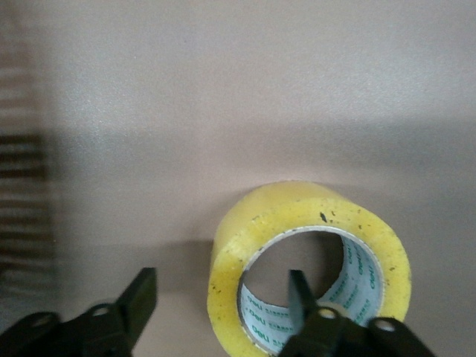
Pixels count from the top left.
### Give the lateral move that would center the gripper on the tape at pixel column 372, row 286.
Right 83mm.

